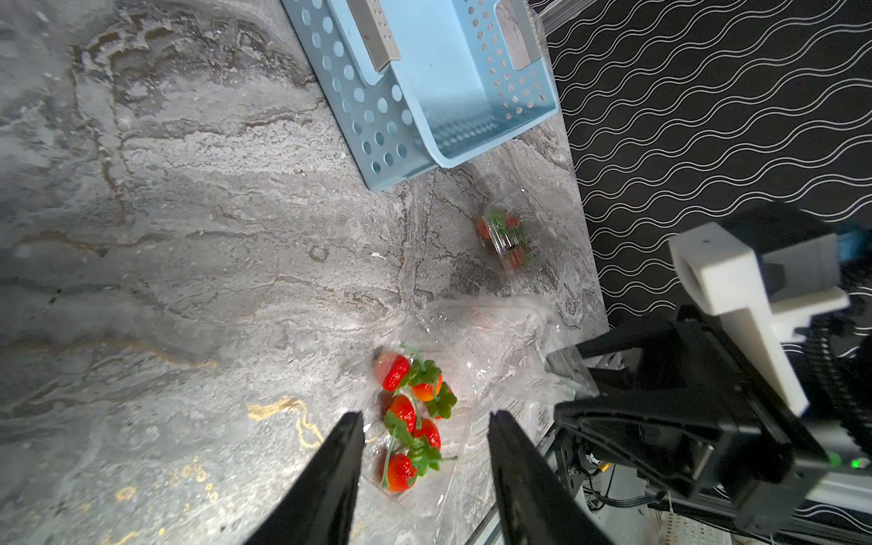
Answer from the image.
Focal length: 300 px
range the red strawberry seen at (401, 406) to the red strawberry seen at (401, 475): 0.04 m
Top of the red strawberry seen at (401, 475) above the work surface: 0.02 m
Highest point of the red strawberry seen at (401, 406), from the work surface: 0.02 m
